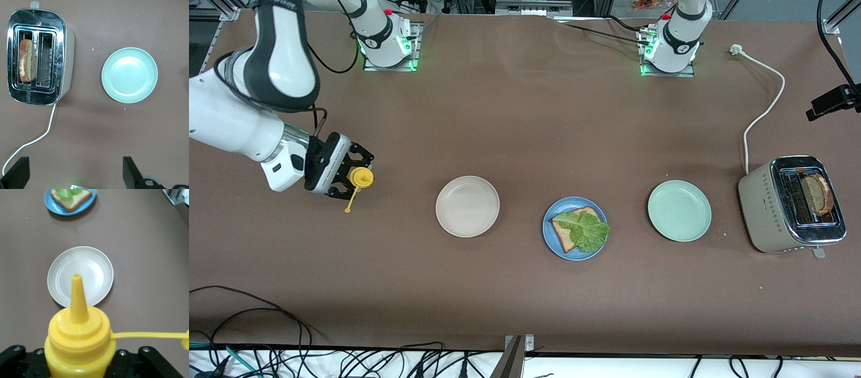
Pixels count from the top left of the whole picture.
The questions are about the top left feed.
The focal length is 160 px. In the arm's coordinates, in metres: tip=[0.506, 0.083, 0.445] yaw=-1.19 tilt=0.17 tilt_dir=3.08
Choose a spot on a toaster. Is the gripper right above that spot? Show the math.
Toaster: pixel (39, 57)
Going straight down, the gripper lands at: (92, 87)
Gap right in the image ≈ -0.139 m
Gap up in the image ≈ 0.112 m
Image right, in the arm's axes = (cos(yaw), sin(yaw)) = (cos(-1.19), sin(-1.19)) = (0.372, -0.928)
Image up, in the arm's axes = (-sin(yaw), cos(yaw)) = (0.928, 0.372)
Move = gap right * image right + gap up * image up = -0.139 * (0.372, -0.928) + 0.112 * (0.928, 0.372) = (0.052, 0.171) m
Goal = tip + move = (0.506, 0.083) + (0.052, 0.171) = (0.558, 0.254) m
Distance to move = sqrt(0.052^2 + 0.171^2) = 0.179 m
Lined up (within 0.02 m)? 0.179 >= 0.02, so no
